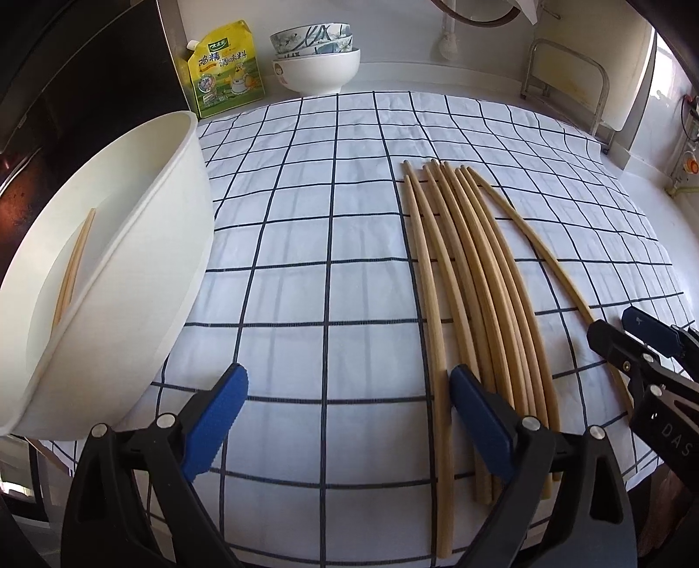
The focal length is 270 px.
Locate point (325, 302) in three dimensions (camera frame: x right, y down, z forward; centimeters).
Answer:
(-1.3, 0.5, 14.1)

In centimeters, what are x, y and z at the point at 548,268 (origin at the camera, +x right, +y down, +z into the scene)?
(13.5, -1.6, 14.4)

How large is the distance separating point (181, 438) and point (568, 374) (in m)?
0.180

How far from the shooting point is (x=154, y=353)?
10.6 cm

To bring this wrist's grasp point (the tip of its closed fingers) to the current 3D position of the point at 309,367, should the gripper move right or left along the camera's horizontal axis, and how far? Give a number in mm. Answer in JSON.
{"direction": "left", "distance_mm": 19}

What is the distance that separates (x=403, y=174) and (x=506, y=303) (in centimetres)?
12.9

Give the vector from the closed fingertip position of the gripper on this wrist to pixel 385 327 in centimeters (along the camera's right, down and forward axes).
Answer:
(1.8, -1.8, 0.1)

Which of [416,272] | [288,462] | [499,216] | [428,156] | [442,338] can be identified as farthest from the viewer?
[428,156]

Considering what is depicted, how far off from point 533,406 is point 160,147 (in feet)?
1.127

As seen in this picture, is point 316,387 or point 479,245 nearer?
point 316,387

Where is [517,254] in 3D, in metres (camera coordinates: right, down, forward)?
(0.112, -0.026, 0.151)

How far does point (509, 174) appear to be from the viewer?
20.1 centimetres

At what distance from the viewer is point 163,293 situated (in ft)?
0.339

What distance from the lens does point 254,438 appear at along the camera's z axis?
4.12 inches

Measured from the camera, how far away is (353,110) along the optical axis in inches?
10.68

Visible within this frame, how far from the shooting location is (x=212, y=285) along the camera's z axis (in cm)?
15.3

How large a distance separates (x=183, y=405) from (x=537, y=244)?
0.796 feet

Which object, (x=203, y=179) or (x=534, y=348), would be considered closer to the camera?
(x=534, y=348)

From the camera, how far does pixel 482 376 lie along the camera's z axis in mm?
113

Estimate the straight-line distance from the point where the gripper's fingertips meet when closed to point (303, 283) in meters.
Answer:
0.051

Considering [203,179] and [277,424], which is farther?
[203,179]

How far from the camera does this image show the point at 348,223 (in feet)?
0.562

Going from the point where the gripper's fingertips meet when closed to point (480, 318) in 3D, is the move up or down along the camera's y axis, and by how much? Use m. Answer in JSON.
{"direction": "up", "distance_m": 0.022}

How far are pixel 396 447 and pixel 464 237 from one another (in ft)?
0.407

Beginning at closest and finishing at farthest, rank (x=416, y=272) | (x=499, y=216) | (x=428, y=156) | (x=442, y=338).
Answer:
(x=442, y=338) < (x=416, y=272) < (x=499, y=216) < (x=428, y=156)

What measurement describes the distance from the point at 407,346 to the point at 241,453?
9.5cm

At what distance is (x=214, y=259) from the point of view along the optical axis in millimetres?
164
